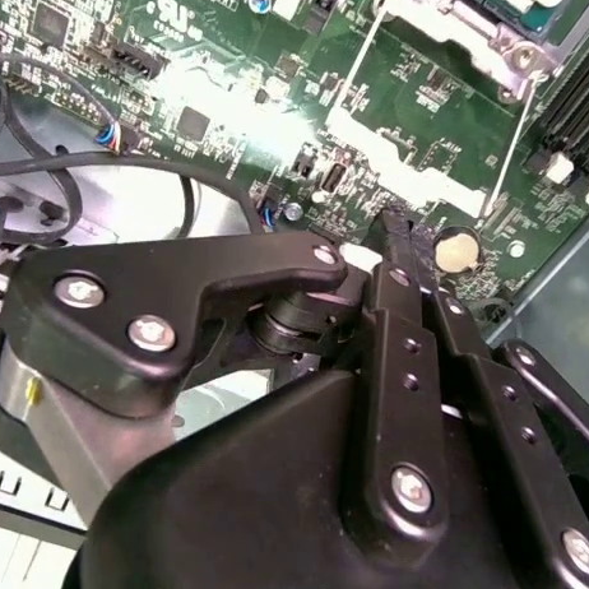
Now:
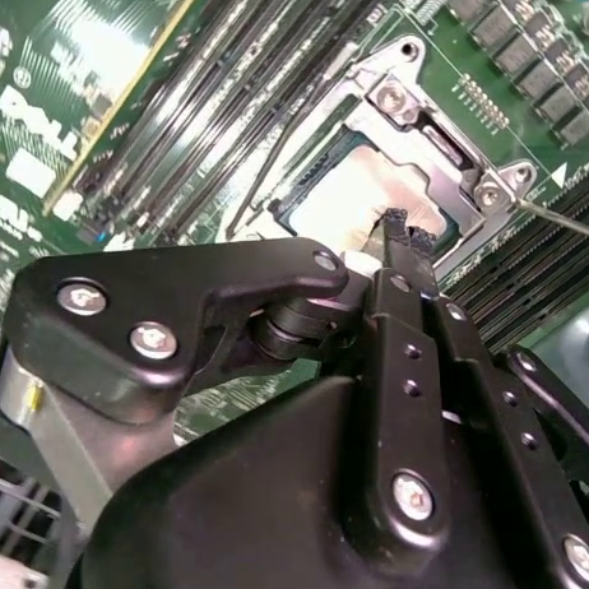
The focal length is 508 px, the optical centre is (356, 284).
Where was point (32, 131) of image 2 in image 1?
out of view
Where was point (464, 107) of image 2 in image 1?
out of view
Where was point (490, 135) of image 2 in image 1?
out of view
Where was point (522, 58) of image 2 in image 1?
out of view
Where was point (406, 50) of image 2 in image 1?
out of view
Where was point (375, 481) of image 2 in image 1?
on the gripper
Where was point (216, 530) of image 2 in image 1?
on the gripper
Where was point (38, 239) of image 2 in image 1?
[199, 38]
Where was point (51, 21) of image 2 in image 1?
out of view
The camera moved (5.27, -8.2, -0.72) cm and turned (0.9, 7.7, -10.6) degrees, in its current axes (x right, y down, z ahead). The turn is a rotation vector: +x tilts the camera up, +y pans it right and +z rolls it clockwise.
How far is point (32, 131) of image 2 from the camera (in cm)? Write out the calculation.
In image 1: out of view, so can't triangulate
Estimated depth ≈ 16.4 cm
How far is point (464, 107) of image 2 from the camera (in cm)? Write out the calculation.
In image 1: out of view, so can't triangulate
Estimated depth ≈ 16.0 cm
